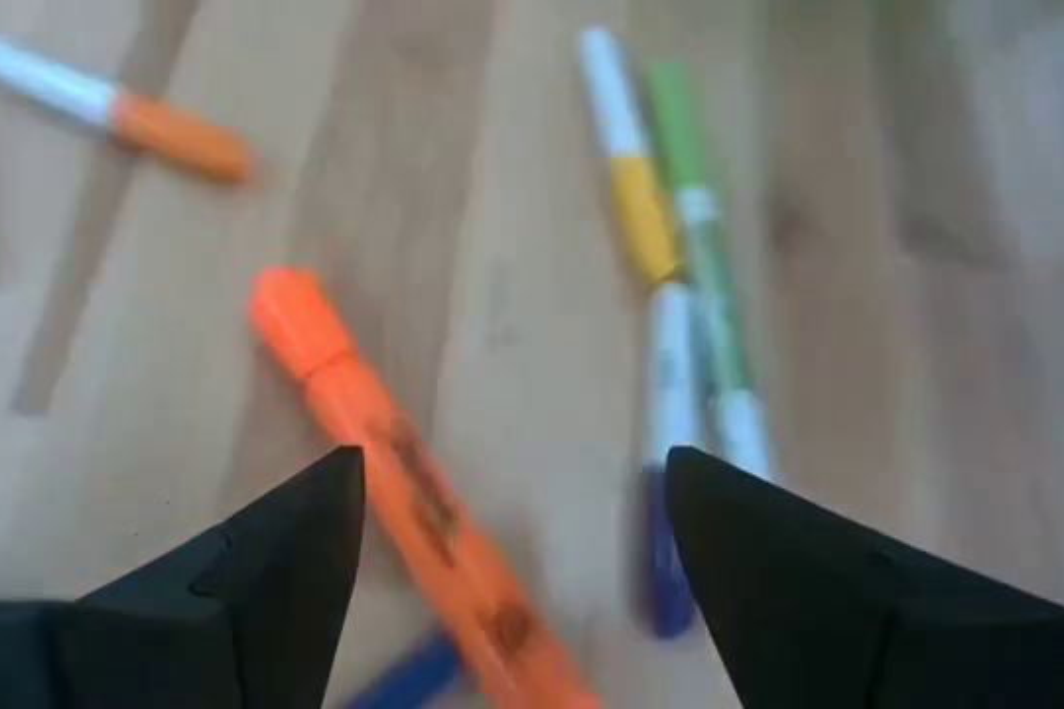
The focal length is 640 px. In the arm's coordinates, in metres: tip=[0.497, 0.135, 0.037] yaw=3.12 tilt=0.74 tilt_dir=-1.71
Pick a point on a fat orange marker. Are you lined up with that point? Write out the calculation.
Fat orange marker: pixel (397, 473)
Spot straight below the gripper: (477, 507)
Offset right in the picture ≈ -0.020 m
Offset up in the picture ≈ 0.005 m
Picture right, in the arm's axes = (cos(yaw), sin(yaw)) = (cos(3.12), sin(3.12)) = (-1.000, 0.022)
Picture up, in the arm's axes = (-sin(yaw), cos(yaw)) = (-0.022, -1.000)
Move = offset right * picture right + offset up * picture up = -0.020 * (-1.000, 0.022) + 0.005 * (-0.022, -1.000) = (0.020, -0.005) m
New position = tip + move = (0.497, 0.135) + (0.020, -0.005) = (0.517, 0.130) m
Length of the move = sqrt(0.020^2 + (-0.005)^2) = 0.021 m
Lined up (within 0.02 m)? 0.021 >= 0.02, so no
